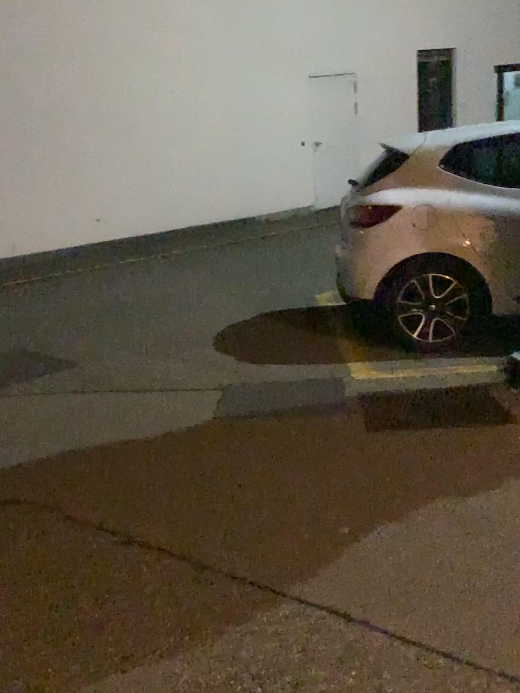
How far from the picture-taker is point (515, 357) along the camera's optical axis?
189 inches

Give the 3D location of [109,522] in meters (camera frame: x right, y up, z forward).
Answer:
(-0.59, -0.68, 3.50)

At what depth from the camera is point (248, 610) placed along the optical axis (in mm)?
2808

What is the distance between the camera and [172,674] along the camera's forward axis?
2.52m

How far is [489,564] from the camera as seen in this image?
296 cm

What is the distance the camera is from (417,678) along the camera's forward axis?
7.92 feet

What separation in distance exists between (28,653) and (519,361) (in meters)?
3.00

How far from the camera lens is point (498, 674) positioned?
2.41 m

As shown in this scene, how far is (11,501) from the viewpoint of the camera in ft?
12.4

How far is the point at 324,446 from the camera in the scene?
4108 millimetres

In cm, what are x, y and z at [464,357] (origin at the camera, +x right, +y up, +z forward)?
(111, -6, 495)

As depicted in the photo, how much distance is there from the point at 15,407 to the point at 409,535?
2541 millimetres

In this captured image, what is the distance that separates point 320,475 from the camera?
12.4ft

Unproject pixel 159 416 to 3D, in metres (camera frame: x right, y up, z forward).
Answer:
(-0.52, -0.36, 4.63)
